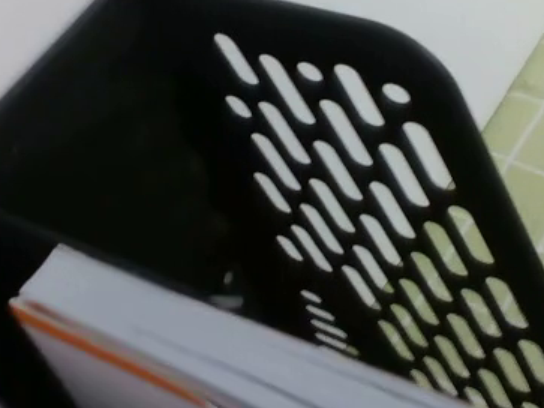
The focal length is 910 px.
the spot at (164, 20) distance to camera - 0.256 metres.
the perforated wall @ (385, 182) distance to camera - 0.267 metres.
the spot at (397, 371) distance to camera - 0.369 metres.
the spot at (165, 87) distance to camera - 0.272 metres.
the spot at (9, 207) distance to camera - 0.232 metres.
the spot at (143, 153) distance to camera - 0.275 metres.
